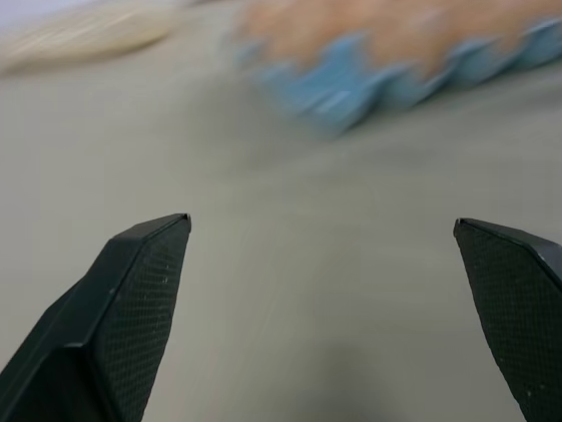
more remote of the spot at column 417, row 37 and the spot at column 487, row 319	the spot at column 417, row 37
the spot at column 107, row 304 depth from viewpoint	6.2 cm
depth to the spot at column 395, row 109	22.5 cm
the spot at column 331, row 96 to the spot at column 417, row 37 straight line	5.9 cm
